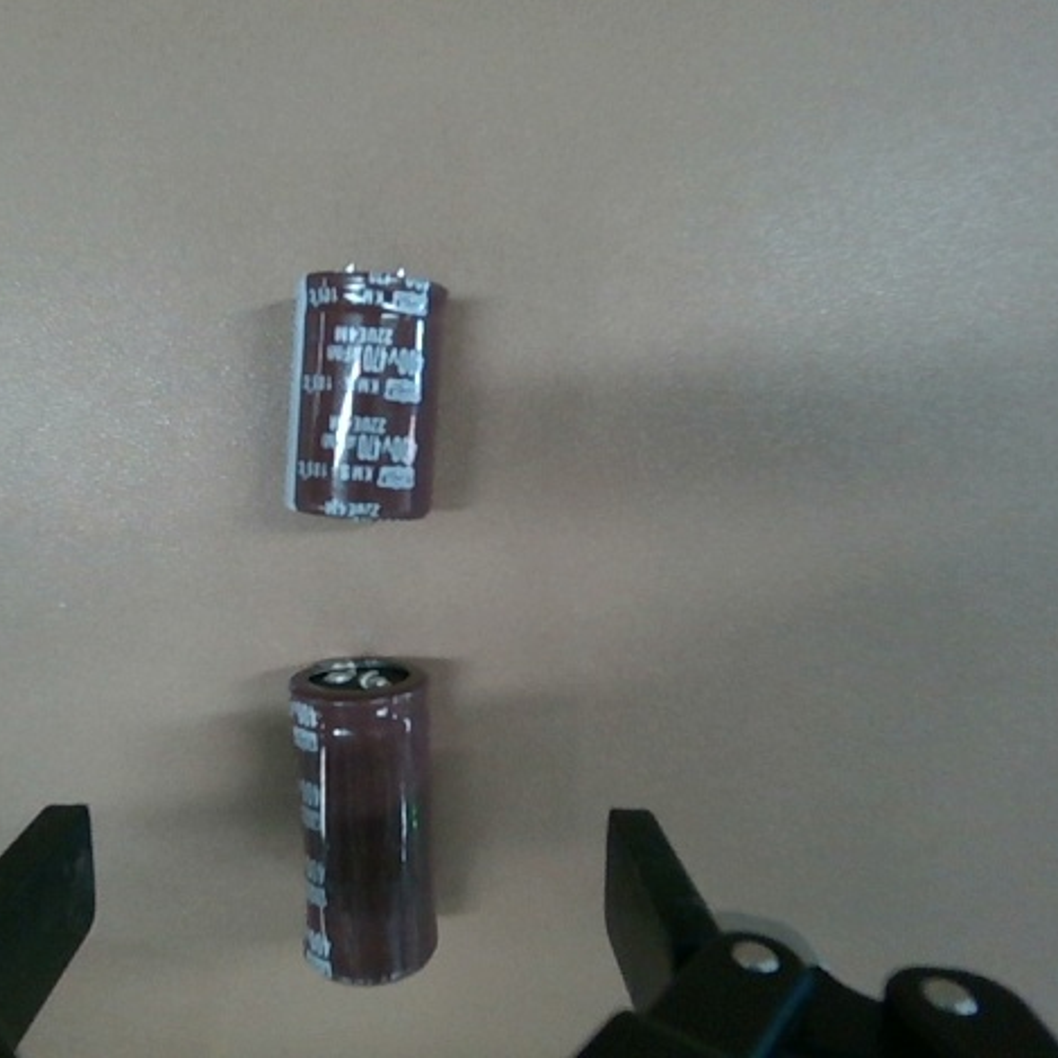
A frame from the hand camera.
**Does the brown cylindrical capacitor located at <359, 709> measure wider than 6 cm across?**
no

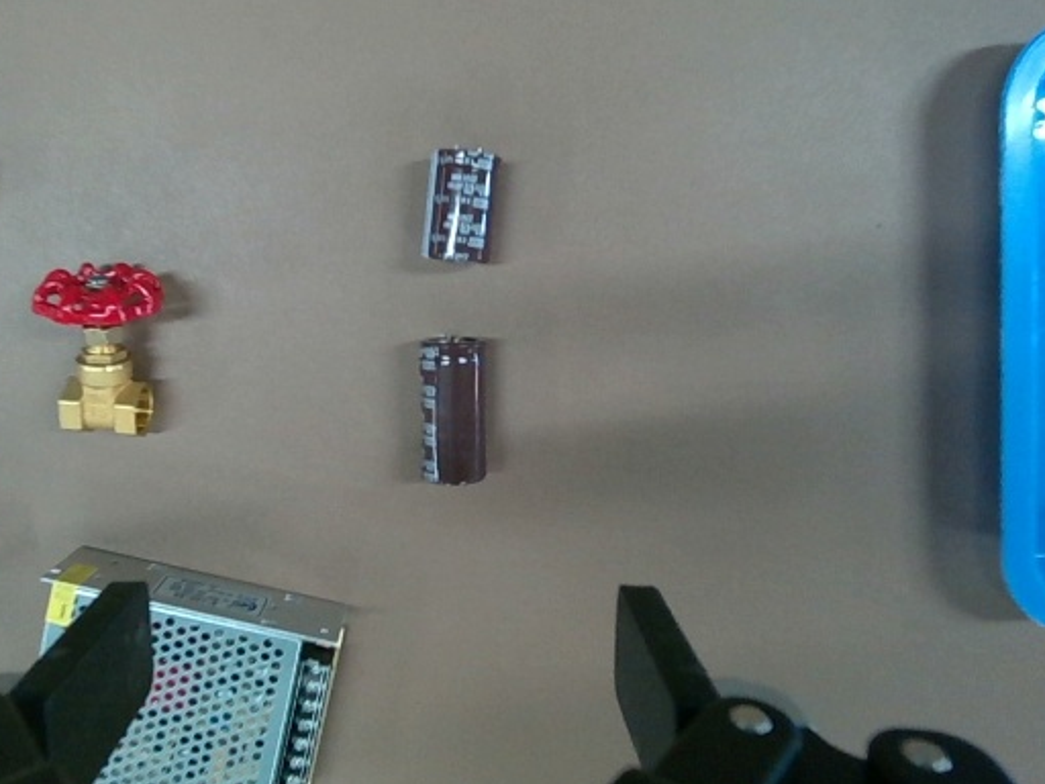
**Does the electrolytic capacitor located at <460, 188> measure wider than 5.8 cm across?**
no

